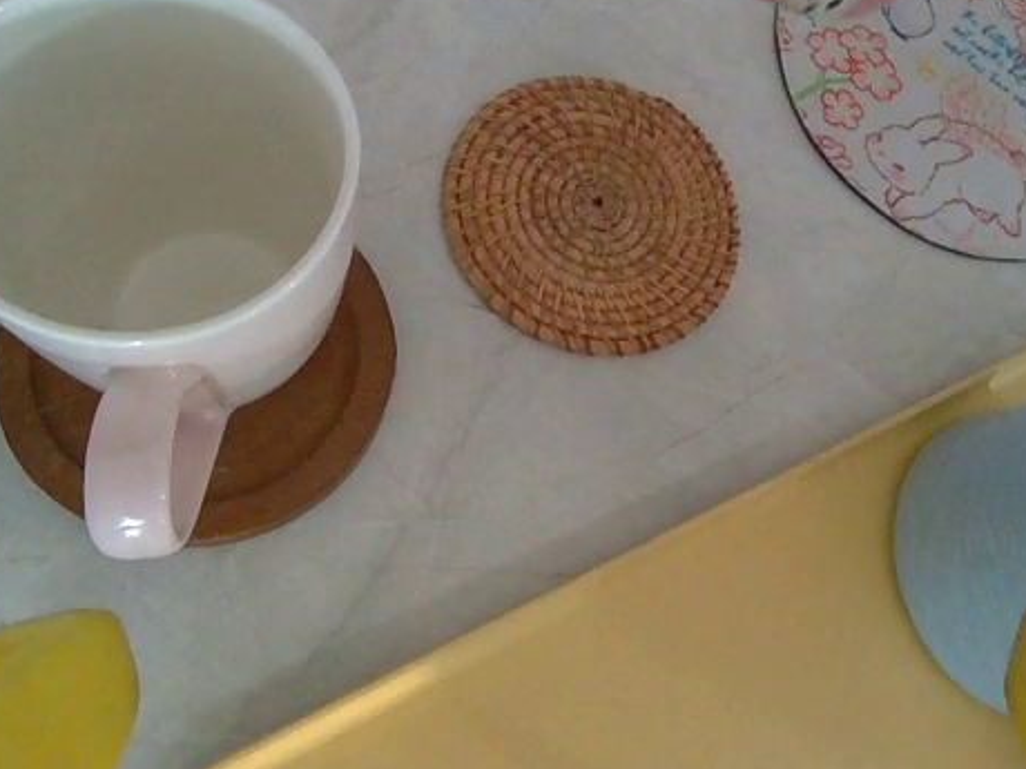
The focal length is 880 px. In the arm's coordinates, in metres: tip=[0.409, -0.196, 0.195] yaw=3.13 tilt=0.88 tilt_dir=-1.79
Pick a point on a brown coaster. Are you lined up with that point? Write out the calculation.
Brown coaster: at (587, 199)
Going straight down, the gripper lands at: (423, 680)
Gap right in the picture ≈ 0.048 m
Gap up in the picture ≈ 0.157 m
Picture right, in the arm's axes = (cos(yaw), sin(yaw)) = (cos(3.13), sin(3.13)) = (-1.000, 0.012)
Picture up, in the arm's axes = (-sin(yaw), cos(yaw)) = (-0.012, -1.000)
Move = gap right × picture right + gap up × picture up = 0.048 × (-1.000, 0.012) + 0.157 × (-0.012, -1.000) = (-0.050, -0.156) m
Target = tip + move = (0.409, -0.196) + (-0.050, -0.156) = (0.359, -0.352) m
Length of the move = √((-0.050)² + (-0.156)²) = 0.164 m
Lined up (within 0.02 m)? 0.164 ≥ 0.02, so no
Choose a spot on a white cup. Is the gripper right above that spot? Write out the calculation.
White cup: at (126, 145)
Going straight down, the gripper lands at: (423, 680)
Gap right in the picture ≈ -0.083 m
Gap up in the picture ≈ 0.119 m
Picture right, in the arm's axes = (cos(yaw), sin(yaw)) = (cos(3.13), sin(3.13)) = (-1.000, 0.012)
Picture up, in the arm's axes = (-sin(yaw), cos(yaw)) = (-0.012, -1.000)
Move = gap right × picture right + gap up × picture up = -0.083 × (-1.000, 0.012) + 0.119 × (-0.012, -1.000) = (0.082, -0.120) m
Target = tip + move = (0.409, -0.196) + (0.082, -0.120) = (0.491, -0.316) m
Length of the move = √(0.082² + (-0.120)²) = 0.145 m
Lined up (within 0.02 m)? 0.145 ≥ 0.02, so no
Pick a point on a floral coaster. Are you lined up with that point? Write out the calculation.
Floral coaster: at (973, 105)
Going straight down, the gripper lands at: (423, 680)
Gap right in the picture ≈ 0.217 m
Gap up in the picture ≈ 0.225 m
Picture right, in the arm's axes = (cos(yaw), sin(yaw)) = (cos(3.13), sin(3.13)) = (-1.000, 0.012)
Picture up, in the arm's axes = (-sin(yaw), cos(yaw)) = (-0.012, -1.000)
Move = gap right × picture right + gap up × picture up = 0.217 × (-1.000, 0.012) + 0.225 × (-0.012, -1.000) = (-0.220, -0.222) m
Target = tip + move = (0.409, -0.196) + (-0.220, -0.222) = (0.189, -0.418) m
Length of the move = √((-0.220)² + (-0.222)²) = 0.313 m
Lined up (within 0.02 m)? 0.313 ≥ 0.02, so no
